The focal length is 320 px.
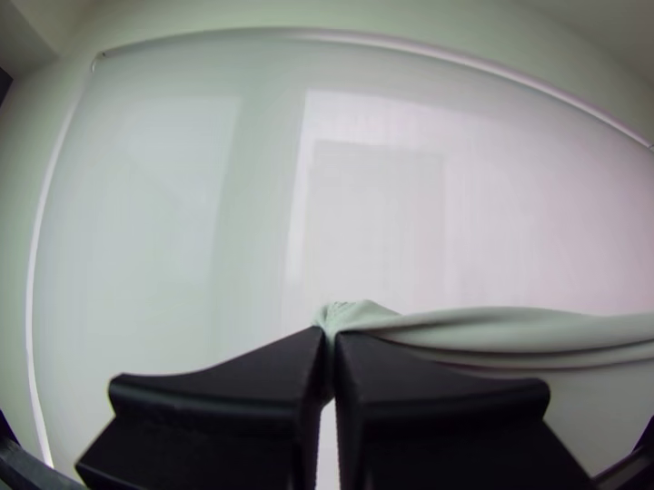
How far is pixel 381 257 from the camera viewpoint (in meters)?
0.515

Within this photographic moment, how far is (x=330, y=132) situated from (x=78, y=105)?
71.4 cm

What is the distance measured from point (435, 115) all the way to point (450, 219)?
216 millimetres

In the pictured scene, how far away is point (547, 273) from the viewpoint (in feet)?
1.656

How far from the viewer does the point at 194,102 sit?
0.576 metres

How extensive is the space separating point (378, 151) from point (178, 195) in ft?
1.240

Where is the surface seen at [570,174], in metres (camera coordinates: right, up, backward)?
(0.550, 0.162, -0.539)

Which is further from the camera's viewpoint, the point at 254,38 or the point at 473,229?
the point at 254,38

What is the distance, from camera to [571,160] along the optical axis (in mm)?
544

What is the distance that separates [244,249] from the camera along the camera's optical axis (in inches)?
20.41

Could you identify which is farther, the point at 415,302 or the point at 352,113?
the point at 352,113

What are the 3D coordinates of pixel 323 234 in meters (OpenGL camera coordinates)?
(-0.005, 0.017, -0.522)

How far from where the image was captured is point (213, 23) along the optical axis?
60.6 cm

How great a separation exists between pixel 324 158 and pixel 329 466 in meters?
0.548

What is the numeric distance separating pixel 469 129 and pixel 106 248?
0.770 metres

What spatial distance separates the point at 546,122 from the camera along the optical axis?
0.560 meters

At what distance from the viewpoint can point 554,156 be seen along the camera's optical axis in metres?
0.545

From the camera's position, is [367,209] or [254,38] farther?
[254,38]

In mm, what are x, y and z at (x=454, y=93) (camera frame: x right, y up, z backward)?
(270, 325, -573)

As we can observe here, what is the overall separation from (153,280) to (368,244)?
1.278 feet

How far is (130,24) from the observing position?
628 mm
